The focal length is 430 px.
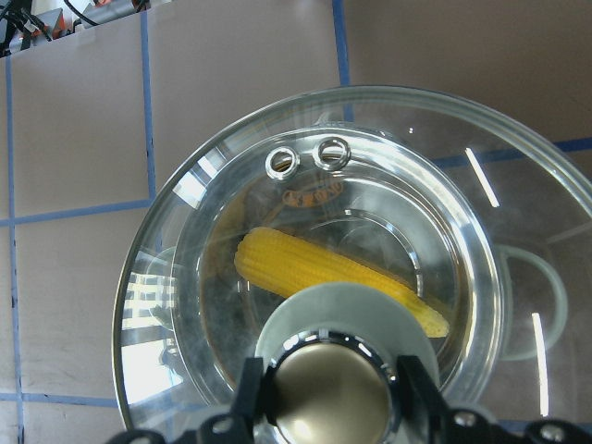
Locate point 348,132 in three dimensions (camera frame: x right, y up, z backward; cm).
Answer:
(2.3, 4.3, -21.1)

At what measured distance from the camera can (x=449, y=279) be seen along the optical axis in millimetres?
238

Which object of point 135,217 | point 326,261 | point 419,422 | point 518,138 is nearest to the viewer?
point 419,422

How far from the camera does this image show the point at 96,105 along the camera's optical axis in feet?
1.795

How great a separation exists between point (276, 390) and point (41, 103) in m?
0.605

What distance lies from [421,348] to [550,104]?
0.312 m

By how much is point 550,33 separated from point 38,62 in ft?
2.044

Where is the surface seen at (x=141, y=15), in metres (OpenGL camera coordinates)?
(-0.198, 0.253, -0.529)

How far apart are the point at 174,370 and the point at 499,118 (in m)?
0.203

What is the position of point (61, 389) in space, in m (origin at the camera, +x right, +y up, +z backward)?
(-0.309, -0.220, -0.548)

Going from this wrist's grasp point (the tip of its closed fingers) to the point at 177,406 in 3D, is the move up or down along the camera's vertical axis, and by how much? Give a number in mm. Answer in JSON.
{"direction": "down", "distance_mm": 41}

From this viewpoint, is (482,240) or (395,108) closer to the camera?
(395,108)

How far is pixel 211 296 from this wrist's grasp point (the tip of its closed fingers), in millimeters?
102

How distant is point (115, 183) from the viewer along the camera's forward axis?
53.2 cm

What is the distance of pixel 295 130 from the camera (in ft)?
0.699

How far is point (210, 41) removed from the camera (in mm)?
492

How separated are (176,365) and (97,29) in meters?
0.498

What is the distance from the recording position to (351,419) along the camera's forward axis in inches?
5.12

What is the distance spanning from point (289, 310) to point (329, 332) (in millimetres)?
26

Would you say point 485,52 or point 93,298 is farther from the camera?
point 93,298

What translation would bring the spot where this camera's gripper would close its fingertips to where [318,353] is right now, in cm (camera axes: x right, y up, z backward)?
(-0.5, 1.8, 2.5)

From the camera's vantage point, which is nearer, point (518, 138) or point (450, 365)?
point (518, 138)

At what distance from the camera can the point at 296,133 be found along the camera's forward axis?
8.41 inches

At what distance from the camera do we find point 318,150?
0.714 feet

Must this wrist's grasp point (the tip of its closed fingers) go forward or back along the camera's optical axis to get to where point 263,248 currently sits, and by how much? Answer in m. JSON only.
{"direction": "forward", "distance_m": 0.083}

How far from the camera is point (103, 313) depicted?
0.529m

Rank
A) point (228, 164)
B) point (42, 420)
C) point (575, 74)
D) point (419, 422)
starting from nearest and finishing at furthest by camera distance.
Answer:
point (419, 422)
point (228, 164)
point (575, 74)
point (42, 420)
